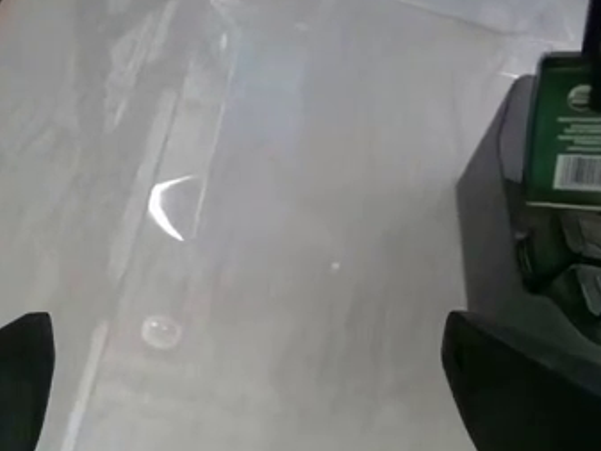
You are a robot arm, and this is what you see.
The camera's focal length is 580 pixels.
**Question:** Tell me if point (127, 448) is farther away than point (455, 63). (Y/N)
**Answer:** N.

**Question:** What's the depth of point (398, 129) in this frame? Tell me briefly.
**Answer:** The camera is 0.458 meters from point (398, 129).

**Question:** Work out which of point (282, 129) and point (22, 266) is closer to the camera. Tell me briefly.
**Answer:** Point (22, 266), it seems.

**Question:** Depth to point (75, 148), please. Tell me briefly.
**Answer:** It's about 0.364 meters away.

